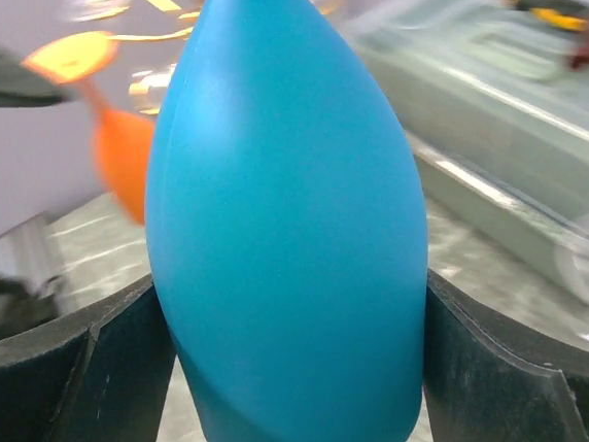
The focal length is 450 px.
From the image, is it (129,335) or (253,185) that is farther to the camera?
(129,335)

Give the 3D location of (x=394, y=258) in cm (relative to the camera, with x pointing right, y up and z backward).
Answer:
(2.1, -0.8, -9.3)

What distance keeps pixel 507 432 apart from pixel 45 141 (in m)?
0.793

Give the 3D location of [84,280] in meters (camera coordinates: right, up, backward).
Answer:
(-0.308, -0.088, -0.670)

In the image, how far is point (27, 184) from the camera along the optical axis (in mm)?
748

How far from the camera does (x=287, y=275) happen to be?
87mm

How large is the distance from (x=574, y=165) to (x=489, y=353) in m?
0.373

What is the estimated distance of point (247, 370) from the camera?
95mm

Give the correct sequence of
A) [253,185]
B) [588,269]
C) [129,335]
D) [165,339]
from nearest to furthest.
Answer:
[253,185] → [129,335] → [165,339] → [588,269]

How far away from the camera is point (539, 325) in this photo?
1.561ft

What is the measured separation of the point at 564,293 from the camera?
0.491 metres

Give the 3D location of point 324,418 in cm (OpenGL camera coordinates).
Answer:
(0.7, -4.4, -9.9)

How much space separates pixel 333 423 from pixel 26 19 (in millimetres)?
707

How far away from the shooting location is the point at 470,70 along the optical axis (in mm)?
448

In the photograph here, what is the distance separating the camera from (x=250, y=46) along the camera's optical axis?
0.279 feet

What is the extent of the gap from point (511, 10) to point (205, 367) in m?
0.544

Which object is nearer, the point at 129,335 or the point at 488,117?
the point at 129,335

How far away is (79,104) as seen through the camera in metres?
0.715

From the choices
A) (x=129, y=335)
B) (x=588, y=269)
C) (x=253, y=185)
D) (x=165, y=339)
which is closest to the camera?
(x=253, y=185)

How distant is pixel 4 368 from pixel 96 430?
3.1cm

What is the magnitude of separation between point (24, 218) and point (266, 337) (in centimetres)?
82.5

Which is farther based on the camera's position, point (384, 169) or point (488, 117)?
point (488, 117)

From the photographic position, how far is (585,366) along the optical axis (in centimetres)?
6.5
